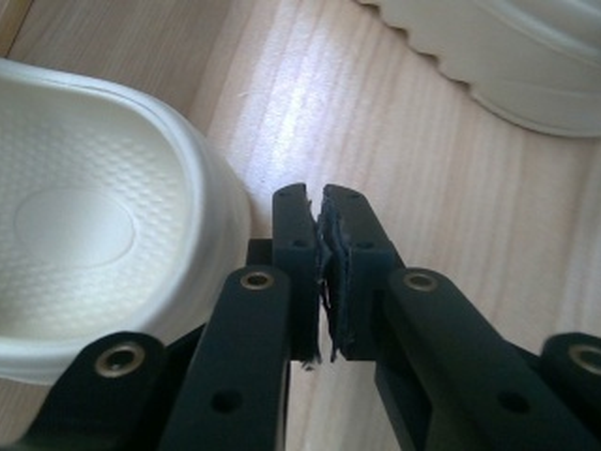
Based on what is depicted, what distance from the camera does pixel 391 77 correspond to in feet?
0.495

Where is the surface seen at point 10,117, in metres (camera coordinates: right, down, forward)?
(-0.078, -0.029, 0.106)

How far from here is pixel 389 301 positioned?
0.241ft

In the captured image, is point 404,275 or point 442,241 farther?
point 442,241

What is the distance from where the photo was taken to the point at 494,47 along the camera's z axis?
12.0cm

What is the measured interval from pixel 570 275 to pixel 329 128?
9.1 centimetres

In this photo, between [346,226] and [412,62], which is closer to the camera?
[346,226]

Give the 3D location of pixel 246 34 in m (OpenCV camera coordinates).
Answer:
(-0.022, -0.078, 0.164)

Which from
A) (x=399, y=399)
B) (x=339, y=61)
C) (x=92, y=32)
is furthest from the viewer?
(x=92, y=32)

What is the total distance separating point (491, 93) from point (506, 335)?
79 millimetres

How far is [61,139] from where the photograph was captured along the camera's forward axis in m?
0.107

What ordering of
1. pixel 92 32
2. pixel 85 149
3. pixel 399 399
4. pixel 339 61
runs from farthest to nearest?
pixel 92 32, pixel 339 61, pixel 85 149, pixel 399 399

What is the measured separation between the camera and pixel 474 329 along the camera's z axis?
0.063m

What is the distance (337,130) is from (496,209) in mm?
60

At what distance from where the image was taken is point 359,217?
0.094 metres

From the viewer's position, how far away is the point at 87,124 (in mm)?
103

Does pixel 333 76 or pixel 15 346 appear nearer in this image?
pixel 15 346

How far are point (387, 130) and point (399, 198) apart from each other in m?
0.025

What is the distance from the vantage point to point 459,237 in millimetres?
134

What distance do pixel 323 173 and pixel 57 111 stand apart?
0.084m

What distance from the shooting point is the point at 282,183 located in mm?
147

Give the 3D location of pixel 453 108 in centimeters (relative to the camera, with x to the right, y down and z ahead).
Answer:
(5.4, -4.1, 14.5)

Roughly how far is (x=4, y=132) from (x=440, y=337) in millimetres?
121
